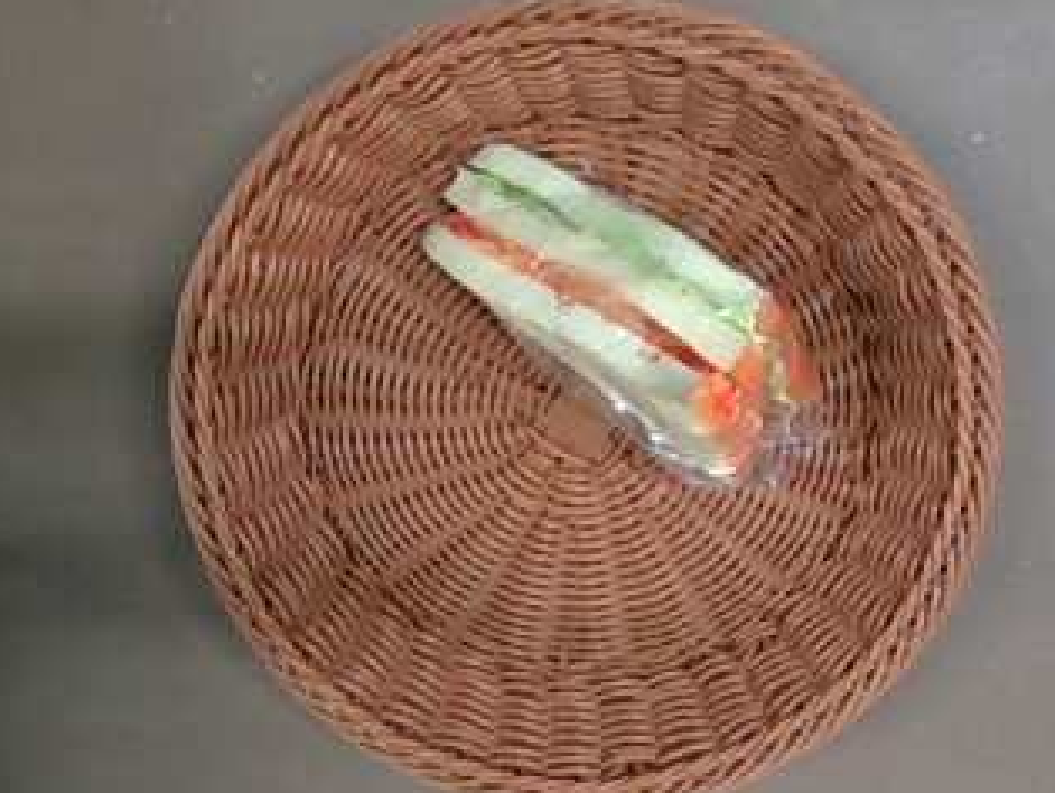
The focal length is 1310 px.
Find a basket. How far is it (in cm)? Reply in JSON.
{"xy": [374, 613], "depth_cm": 52.4}
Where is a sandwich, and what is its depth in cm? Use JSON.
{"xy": [629, 317], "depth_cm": 39.3}
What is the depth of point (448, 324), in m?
0.49
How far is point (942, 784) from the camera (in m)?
0.55
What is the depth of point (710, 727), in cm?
50.9
